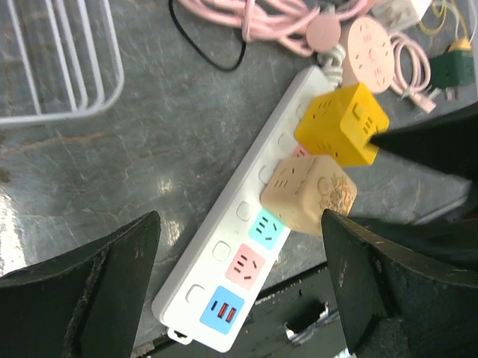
1. Which way should the gripper move sideways to back away from the round pink socket, left or right, from the camera's view?
left
2. If a robot misplaced the yellow cube located at (337, 126) onto the white power strip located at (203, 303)'s location, which direction in the image fixes it, right or left?
right
3. If the picture were rotated 270 degrees clockwise, would the round pink socket appear below or above the white power strip?
above
4. Seen from the wrist camera, if the gripper carried a box over to the beige cube plug, which way would the gripper move, left or right?
right
